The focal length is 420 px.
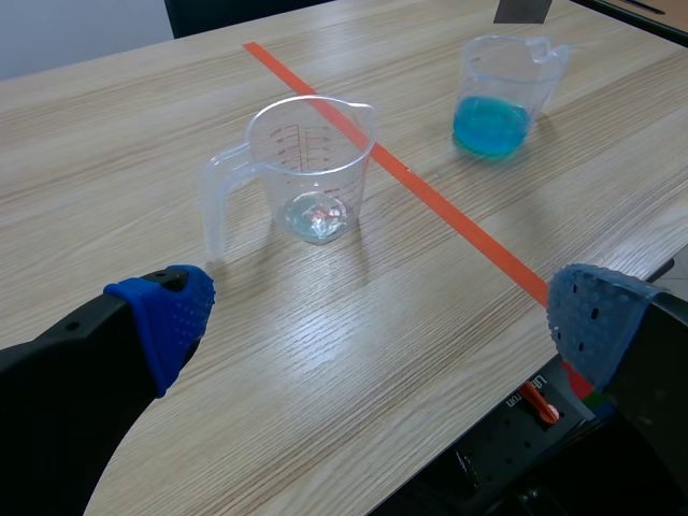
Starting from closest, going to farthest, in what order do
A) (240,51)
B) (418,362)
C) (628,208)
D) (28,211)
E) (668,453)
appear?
(668,453) < (418,362) < (28,211) < (628,208) < (240,51)

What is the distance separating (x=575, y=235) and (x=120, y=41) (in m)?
1.12

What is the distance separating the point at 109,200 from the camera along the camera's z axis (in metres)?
0.38

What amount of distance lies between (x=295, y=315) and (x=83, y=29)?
1.03m

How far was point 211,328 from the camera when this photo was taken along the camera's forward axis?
11.97 inches

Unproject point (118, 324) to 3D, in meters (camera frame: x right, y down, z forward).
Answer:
(-0.044, 0.011, 0.080)

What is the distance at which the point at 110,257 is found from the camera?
1.118 ft

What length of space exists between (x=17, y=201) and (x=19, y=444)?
1.340 feet

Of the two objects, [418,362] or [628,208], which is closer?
[418,362]

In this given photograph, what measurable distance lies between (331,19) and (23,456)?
27.00 inches

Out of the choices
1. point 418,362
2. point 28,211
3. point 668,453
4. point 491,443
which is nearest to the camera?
point 668,453

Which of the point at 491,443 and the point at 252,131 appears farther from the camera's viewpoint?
the point at 491,443

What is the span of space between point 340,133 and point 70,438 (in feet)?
1.01

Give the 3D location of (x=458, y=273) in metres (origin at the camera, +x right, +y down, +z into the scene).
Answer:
(0.089, 0.006, 0.340)

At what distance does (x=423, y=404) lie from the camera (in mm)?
274

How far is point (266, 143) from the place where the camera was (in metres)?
0.33

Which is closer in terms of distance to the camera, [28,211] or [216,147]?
[28,211]

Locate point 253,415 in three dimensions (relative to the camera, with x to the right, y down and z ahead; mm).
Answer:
(-60, 95, 267)

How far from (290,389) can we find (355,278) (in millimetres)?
101

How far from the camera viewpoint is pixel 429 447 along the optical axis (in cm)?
25.8

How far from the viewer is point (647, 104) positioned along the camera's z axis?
507mm

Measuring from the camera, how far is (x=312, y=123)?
0.34m

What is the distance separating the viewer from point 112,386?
7.9cm
